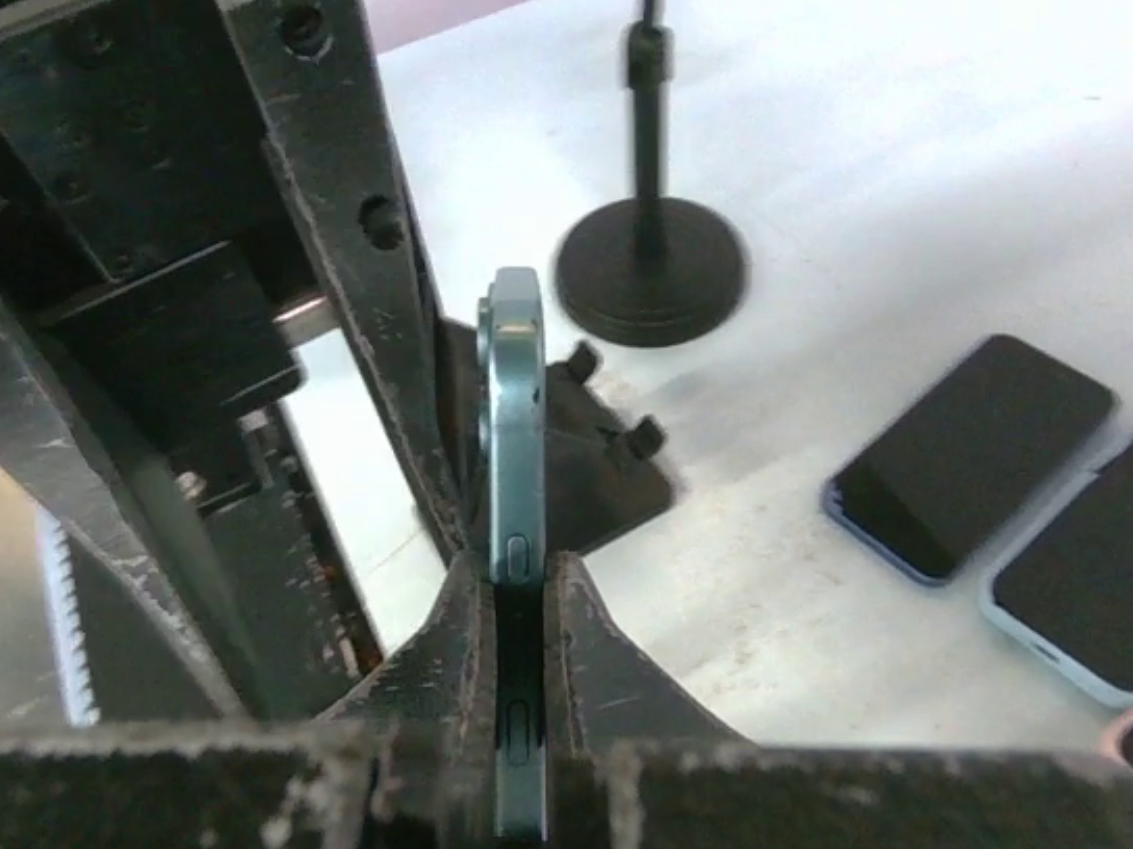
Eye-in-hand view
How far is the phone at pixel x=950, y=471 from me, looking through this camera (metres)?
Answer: The depth is 0.420m.
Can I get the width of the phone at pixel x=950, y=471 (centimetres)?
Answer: Just about 7.0cm.
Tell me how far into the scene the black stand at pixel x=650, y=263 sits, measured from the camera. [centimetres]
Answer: That's 51.1cm.
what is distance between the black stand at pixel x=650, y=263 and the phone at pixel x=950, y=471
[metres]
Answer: Around 0.197m, point to point.
